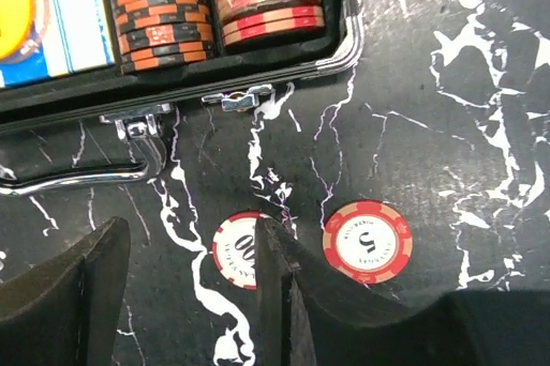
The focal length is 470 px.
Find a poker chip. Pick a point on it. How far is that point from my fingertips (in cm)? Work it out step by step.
Where the fingertips would meet: pixel (188, 227), depth ≈ 14.9 cm
Poker chip: pixel (368, 243), depth ≈ 21.5 cm
Forward = object depth - fingertip depth = 21.5 - 14.9 = 6.6 cm
Right of the fingertips ≈ 8.0 cm
Down from the fingertips ≈ 1.5 cm
Distance = sqrt(forward^2 + right^2 + down^2) = sqrt(6.6^2 + 8.0^2 + 1.5^2) = 10.5 cm
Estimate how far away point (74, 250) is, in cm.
11.3
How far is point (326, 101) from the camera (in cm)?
21.0
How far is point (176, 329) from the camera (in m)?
0.25
